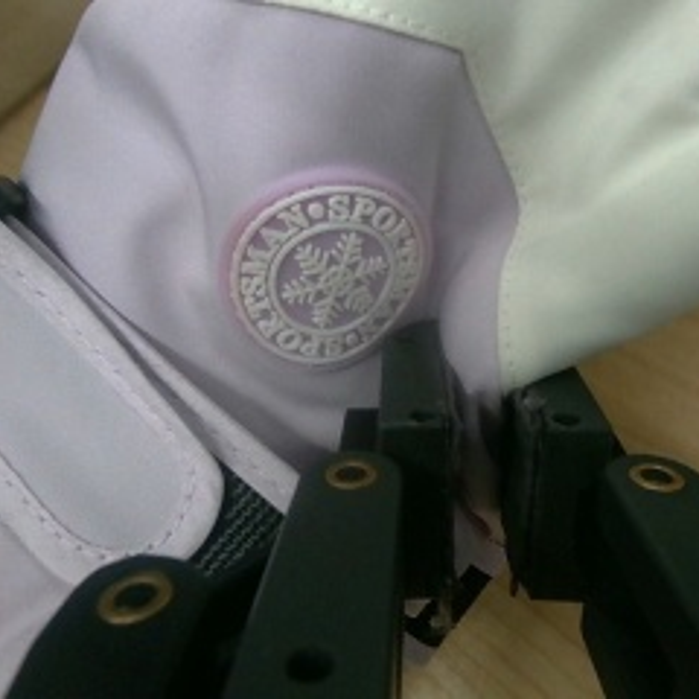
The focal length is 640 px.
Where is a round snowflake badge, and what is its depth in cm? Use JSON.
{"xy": [333, 269], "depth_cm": 7.7}
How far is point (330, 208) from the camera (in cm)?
7.3
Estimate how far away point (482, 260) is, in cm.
8.2
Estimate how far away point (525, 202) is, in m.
0.078
